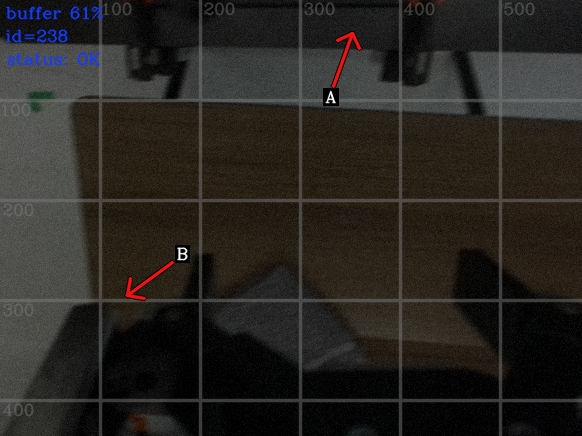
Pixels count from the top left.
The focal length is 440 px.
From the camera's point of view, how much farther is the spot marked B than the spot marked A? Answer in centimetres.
Roughly 12.8 centimeters.
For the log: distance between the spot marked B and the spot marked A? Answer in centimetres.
Roughly 41.0 centimeters.
